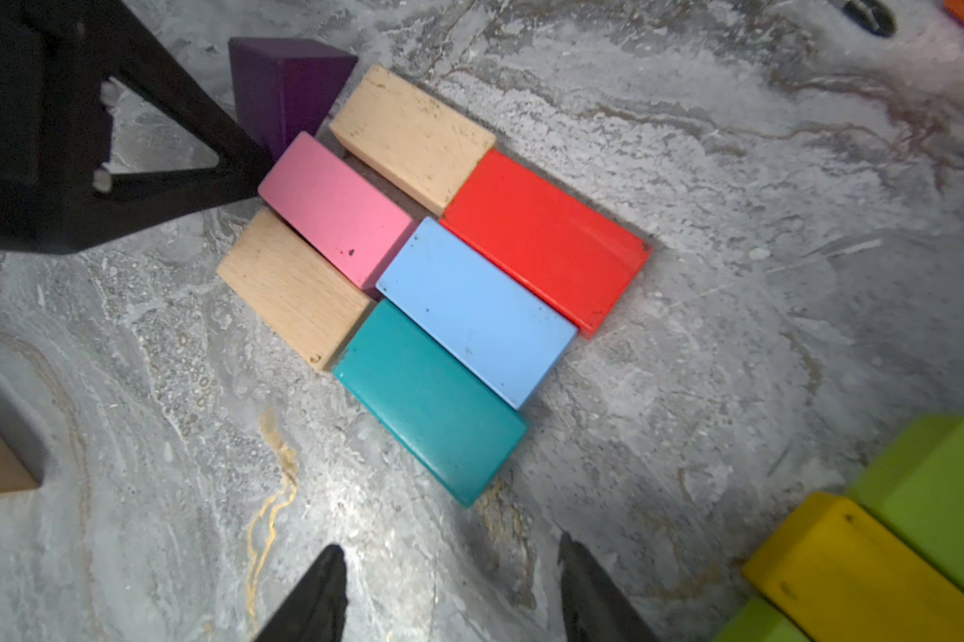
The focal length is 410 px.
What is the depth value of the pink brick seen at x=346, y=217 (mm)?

142

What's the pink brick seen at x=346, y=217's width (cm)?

2.8

